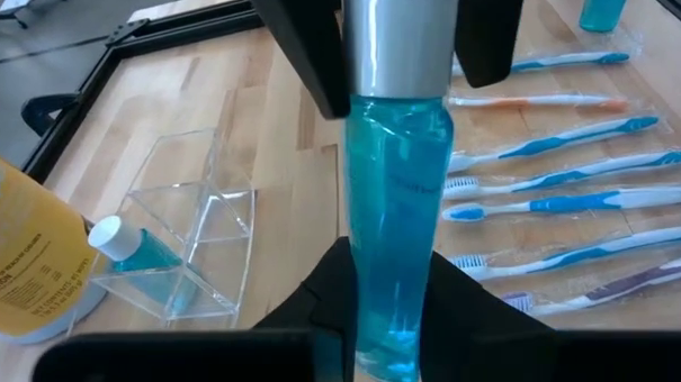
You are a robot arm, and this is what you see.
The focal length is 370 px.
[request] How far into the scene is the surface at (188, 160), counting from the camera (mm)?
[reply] 414 millimeters
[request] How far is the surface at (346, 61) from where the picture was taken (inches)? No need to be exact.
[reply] 3 inches
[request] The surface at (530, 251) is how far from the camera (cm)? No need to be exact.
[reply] 26 centimeters
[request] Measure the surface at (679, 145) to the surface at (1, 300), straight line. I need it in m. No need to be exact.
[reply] 0.52 meters
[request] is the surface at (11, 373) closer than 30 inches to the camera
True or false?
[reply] True
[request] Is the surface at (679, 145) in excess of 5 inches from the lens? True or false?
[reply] True
